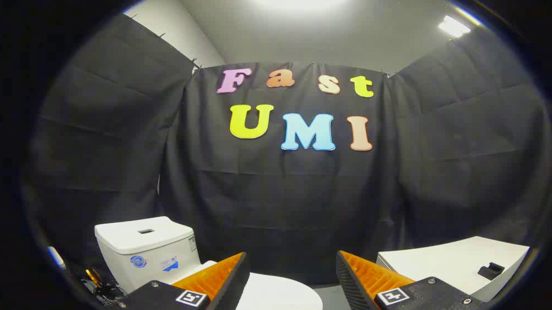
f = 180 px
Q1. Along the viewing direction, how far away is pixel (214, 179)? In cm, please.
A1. The depth is 113.8 cm.

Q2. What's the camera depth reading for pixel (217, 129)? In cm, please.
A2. That's 121.7 cm.

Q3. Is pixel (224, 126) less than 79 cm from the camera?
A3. no

